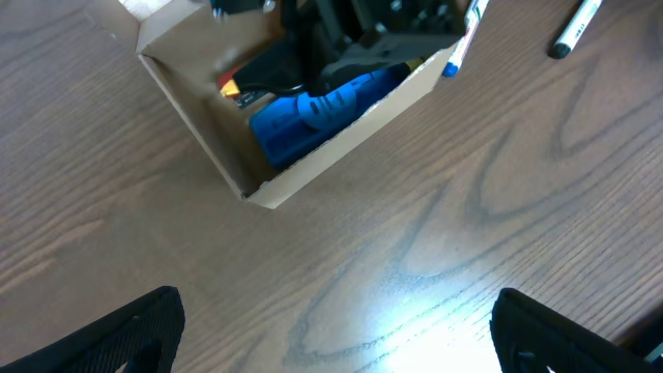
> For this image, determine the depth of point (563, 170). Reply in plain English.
Roughly 12.2 inches from the viewpoint.
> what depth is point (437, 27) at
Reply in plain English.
Around 6.2 inches.
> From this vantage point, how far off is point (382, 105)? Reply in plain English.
It's about 9.4 inches away.
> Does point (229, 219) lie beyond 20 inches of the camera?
No.
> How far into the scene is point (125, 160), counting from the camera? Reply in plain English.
13.3 inches.
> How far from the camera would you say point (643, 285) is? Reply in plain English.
I'd estimate 11.6 inches.
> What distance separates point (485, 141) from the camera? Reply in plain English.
The depth is 12.6 inches.
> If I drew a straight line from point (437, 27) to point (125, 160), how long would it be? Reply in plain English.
It comes to 12.5 inches.
